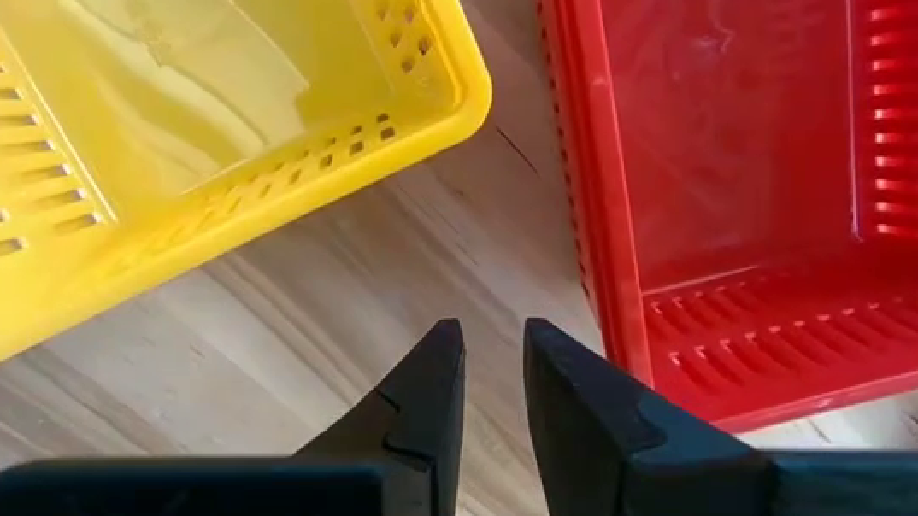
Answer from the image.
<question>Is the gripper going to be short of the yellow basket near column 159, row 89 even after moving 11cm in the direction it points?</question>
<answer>Nope.</answer>
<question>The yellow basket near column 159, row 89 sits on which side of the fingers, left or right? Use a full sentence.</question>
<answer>With the gripper as reference, the yellow basket near column 159, row 89 sits to the left.</answer>
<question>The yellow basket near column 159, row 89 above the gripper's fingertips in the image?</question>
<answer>Yep.</answer>
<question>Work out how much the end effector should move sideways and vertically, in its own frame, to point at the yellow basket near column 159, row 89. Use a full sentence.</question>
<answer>To center the yellow basket near column 159, row 89 on the tool axis, the gripper moves 9.5cm to the left and 4.2cm up.</answer>
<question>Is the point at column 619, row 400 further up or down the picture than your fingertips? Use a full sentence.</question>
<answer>The point at column 619, row 400 is further down in the picture.</answer>
